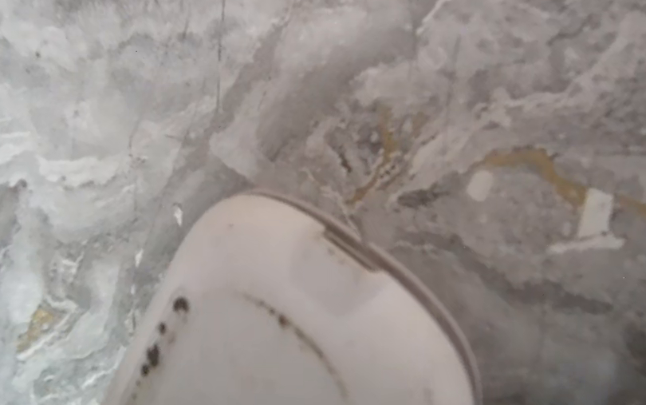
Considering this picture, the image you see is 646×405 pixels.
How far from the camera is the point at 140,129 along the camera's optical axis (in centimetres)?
10.8

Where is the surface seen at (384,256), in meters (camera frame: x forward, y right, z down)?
(0.107, 0.011, 0.010)

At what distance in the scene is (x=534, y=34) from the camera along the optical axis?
4.01 inches

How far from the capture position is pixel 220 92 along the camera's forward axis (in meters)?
0.11

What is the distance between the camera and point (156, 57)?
0.349ft

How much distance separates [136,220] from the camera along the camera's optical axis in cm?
11.0

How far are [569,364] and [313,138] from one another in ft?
0.20

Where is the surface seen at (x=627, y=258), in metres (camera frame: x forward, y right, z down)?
(0.105, 0.053, 0.009)

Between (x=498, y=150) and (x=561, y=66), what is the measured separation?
0.02 metres

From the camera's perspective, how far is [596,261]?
0.10 metres

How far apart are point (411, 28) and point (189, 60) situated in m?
0.04

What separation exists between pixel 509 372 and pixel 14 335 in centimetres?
10.6

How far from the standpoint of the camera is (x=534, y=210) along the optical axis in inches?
4.13

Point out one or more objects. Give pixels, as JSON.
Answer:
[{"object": "white mouse", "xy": [284, 388]}]

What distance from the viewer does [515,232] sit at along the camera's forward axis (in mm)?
106
